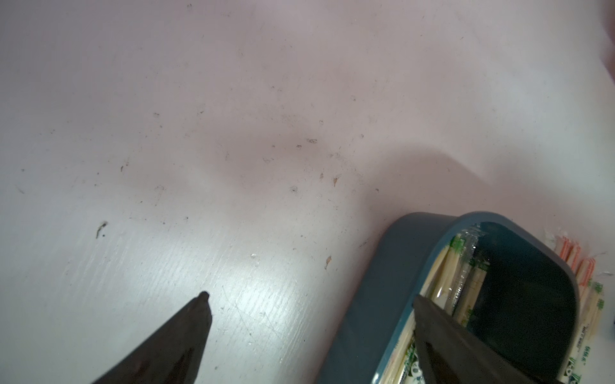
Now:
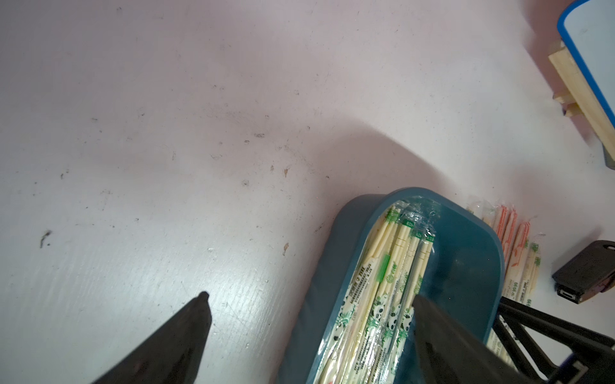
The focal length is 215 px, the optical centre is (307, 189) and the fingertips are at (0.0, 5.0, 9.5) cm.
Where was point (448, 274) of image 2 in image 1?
[502, 307]
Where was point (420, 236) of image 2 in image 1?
[473, 263]
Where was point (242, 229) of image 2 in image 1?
[286, 238]
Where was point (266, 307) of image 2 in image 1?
[303, 322]
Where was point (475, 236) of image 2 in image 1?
[543, 270]
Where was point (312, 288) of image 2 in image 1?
[354, 307]
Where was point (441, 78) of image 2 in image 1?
[507, 91]
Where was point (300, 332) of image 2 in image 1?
[341, 354]
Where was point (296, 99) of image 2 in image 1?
[352, 105]
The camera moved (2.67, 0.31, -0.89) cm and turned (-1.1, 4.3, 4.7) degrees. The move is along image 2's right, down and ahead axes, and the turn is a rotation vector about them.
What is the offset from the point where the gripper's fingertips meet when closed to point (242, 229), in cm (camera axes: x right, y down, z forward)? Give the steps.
Same point in image 1: (286, 238)
Lens distortion: small
Corrected for the turn = (286, 238) rotated by (1.1, -4.3, -4.7) degrees = (274, 236)
Shift in x = 274 - 242 = 32 px
Pixels from centre = 274 - 307 = -33 px
Depth = (focal length × move right - pixels from centre × move ahead) / shift = (215 × 2.67 - (-33) × (-0.89)) / 32 = (574.05 - 29.37) / 32 = 544.68 / 32 = 17.0 cm
Right of the camera ≈ -5.1 cm
Down from the camera ≈ 3.0 cm
Offset = (right, down, depth) - fingertips = (-5.1, 3.0, 17.0) - (0.0, 5.0, 9.5) = (-5.1, -2.0, 7.5) cm
Would the fingertips close on that exact spot? no
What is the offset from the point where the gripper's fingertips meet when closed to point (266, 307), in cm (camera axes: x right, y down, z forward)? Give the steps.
Same point in image 1: (303, 322)
Lens distortion: small
Corrected for the turn = (303, 322) rotated by (1.1, -4.3, -4.7) degrees = (298, 317)
Shift in x = 298 - 266 = 32 px
Pixels from centre = 298 - 307 = -9 px
Depth = (focal length × move right - pixels from centre × move ahead) / shift = (215 × 2.67 - (-9) × (-0.89)) / 32 = (574.05 - 8.01) / 32 = 566.04 / 32 = 17.7 cm
Right of the camera ≈ -3.3 cm
Down from the camera ≈ 9.2 cm
Offset = (right, down, depth) - fingertips = (-3.3, 9.2, 17.7) - (0.0, 5.0, 9.5) = (-3.3, 4.2, 8.2) cm
Would the fingertips close on that exact spot? no
